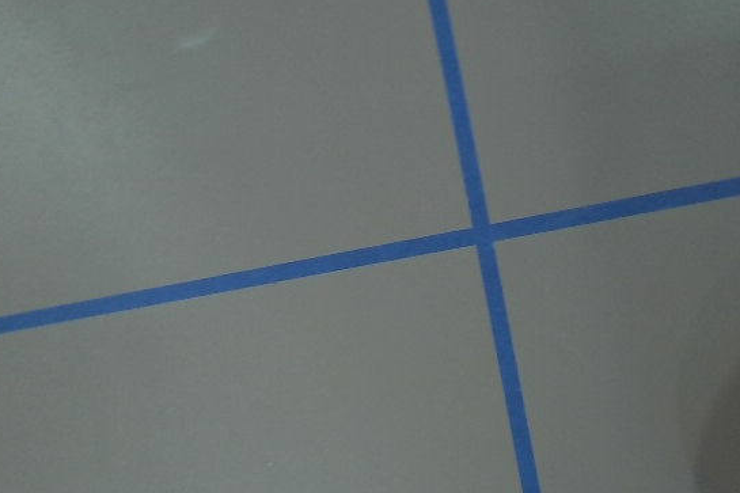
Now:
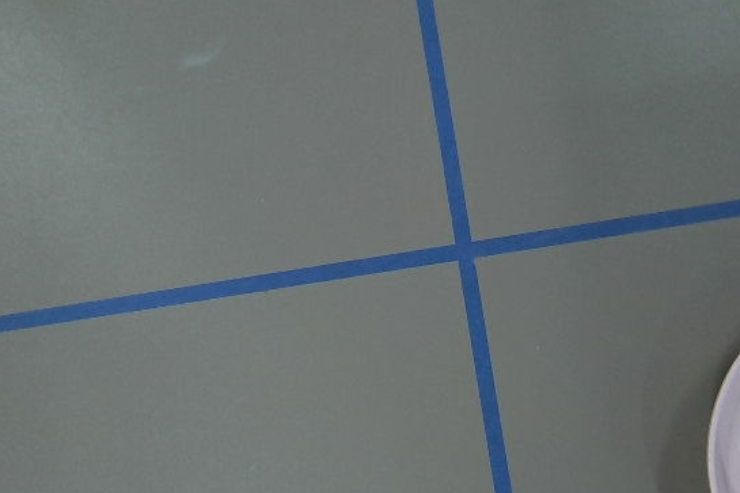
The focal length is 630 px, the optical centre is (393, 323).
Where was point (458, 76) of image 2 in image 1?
[470, 44]
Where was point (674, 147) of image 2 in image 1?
[709, 112]
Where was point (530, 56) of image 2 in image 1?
[549, 18]
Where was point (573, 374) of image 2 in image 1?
[602, 362]
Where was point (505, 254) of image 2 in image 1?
[526, 236]
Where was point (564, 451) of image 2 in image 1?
[593, 443]
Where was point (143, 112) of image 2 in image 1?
[139, 99]
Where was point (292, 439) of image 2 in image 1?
[308, 436]
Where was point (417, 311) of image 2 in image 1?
[433, 300]
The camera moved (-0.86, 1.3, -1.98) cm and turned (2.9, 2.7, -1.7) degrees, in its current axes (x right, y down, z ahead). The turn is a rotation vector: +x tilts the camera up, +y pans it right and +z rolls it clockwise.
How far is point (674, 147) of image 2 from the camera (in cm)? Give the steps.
Match in image 1: (709, 112)
Lens distortion: small
Without the rotation = (709, 112) rotated by (-2.9, -2.7, 1.7) degrees = (674, 160)
Disparity in y = 160 − 147 = 13 px
Pixels from centre = 160 − 323 = -163 px
Depth = (focal length × move down − pixels from centre × move ahead) ÷ disparity = (630 × 1.3 − (-163) × (-1.98)) ÷ 13 = (819 − 322.74) ÷ 13 = 496.26 ÷ 13 = 38.2 cm
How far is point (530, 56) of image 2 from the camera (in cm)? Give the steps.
Match in image 1: (549, 18)
Lens distortion: small
Without the rotation = (549, 18) rotated by (-2.9, -2.7, 1.7) degrees = (523, 64)
Disparity in y = 64 − 56 = 8 px, too small to triangulate
Estimated depth ≈ 38.7 cm
